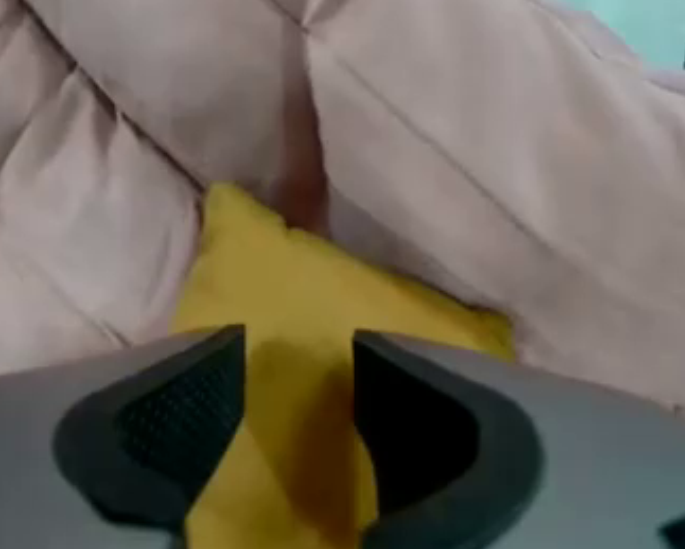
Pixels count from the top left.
The puffy backrest at <531, 126> is at a depth of 11.1 centimetres.
In the comparison between pixel <465, 107> and pixel <355, 187>, the closer to the camera is pixel <465, 107>.
The range from the camera to pixel <162, 26> is 11.6 centimetres.
